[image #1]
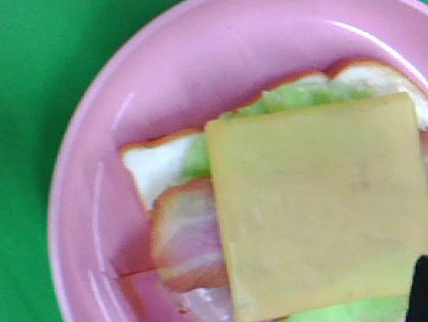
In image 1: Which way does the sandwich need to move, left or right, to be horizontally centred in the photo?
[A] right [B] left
B
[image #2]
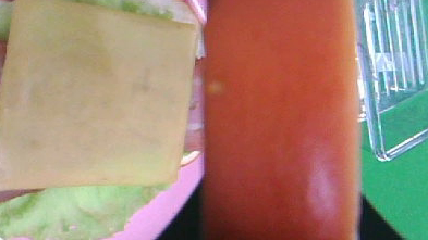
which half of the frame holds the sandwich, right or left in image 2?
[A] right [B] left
B
